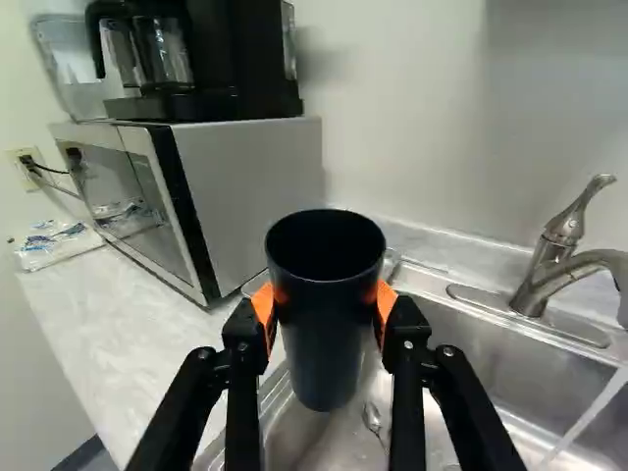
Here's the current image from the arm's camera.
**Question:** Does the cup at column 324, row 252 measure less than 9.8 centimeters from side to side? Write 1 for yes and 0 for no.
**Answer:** 1

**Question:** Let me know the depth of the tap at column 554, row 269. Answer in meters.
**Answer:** About 0.344 meters from the camera.

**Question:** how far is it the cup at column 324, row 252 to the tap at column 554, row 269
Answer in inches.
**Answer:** Looks like 14.8 inches.

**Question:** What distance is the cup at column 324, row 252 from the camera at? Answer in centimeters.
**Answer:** Somewhere near 19.7 centimeters.

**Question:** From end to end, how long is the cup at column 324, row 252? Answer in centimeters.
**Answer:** around 17.2 centimeters

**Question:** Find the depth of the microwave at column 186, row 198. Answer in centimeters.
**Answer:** That's 33.3 centimeters.

